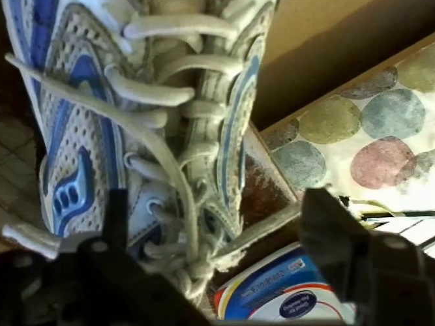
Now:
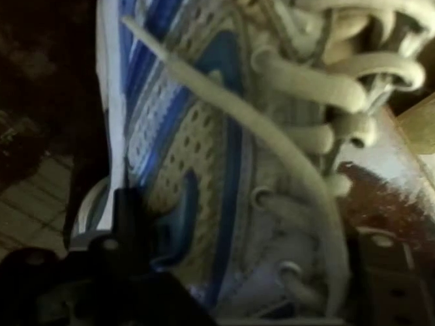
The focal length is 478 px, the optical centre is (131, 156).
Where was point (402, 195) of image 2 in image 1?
[257, 180]
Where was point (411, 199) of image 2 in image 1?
[264, 183]
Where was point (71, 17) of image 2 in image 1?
out of view
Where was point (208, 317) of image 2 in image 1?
on the gripper
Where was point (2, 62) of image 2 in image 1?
out of view
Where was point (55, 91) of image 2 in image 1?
out of view
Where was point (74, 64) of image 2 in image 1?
out of view
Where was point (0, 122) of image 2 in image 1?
out of view
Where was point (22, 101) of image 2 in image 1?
out of view
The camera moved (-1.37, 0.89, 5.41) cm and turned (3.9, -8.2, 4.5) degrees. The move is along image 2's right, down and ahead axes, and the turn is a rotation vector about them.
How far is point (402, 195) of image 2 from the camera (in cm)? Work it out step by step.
Match in image 1: (257, 180)
Lens distortion: small
Corrected for the turn = (257, 180) rotated by (-3.9, 8.2, -4.5) degrees = (337, 202)
Parallax in x = 337 − 402 = -65 px
Pixels from centre = 337 − 131 = 206 px
Depth = (focal length × move right − pixels from centre × move ahead) ÷ parallax = (478 × (-1.37) − 206 × 5.41) ÷ (-65) = (-654.86 − 1114.46) ÷ (-65) = -1769.32 ÷ (-65) = 27.2 cm
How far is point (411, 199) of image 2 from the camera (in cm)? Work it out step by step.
Match in image 1: (264, 183)
Lens distortion: small
Corrected for the turn = (264, 183) rotated by (-3.9, 8.2, -4.5) degrees = (345, 204)
Parallax in x = 345 − 411 = -66 px
Pixels from centre = 345 − 131 = 214 px
Depth = (focal length × move right − pixels from centre × move ahead) ÷ parallax = (478 × (-1.37) − 214 × 5.41) ÷ (-66) = (-654.86 − 1157.74) ÷ (-66) = -1812.6 ÷ (-66) = 27.5 cm
